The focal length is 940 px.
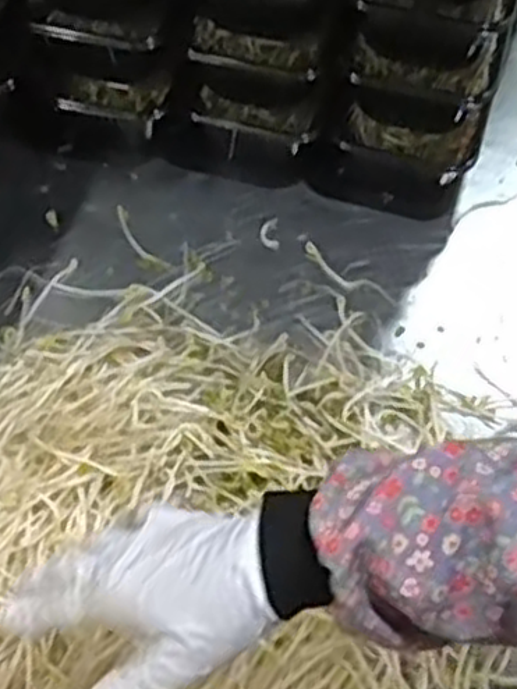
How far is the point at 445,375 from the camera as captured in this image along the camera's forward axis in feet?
2.251

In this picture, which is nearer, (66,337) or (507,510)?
(507,510)

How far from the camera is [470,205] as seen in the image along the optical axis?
30.17 inches

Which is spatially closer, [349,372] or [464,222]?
[349,372]

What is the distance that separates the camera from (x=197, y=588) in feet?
1.425

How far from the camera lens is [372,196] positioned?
77.8 centimetres

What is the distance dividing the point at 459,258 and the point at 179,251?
22.3 centimetres

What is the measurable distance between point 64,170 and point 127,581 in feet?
1.441

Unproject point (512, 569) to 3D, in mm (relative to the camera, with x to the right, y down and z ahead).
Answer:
(105, 93, 387)

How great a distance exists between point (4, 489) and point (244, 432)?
156 mm

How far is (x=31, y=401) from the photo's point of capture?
0.653 meters

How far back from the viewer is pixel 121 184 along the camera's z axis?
78.3 centimetres

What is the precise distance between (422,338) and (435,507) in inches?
12.08

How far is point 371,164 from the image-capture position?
2.470 feet

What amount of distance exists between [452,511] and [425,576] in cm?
3.1

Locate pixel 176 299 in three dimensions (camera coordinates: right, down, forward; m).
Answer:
(-0.062, -0.035, 0.726)

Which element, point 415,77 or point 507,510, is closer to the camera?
point 507,510

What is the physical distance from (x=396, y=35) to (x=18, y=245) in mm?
336

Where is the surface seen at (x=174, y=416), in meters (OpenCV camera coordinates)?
(-0.055, 0.048, 0.644)

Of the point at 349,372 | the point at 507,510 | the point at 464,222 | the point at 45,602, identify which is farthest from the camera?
the point at 464,222

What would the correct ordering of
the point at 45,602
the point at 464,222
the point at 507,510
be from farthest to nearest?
the point at 464,222 → the point at 45,602 → the point at 507,510

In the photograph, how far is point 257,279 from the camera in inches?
28.94

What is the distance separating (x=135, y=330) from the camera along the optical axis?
0.697 meters
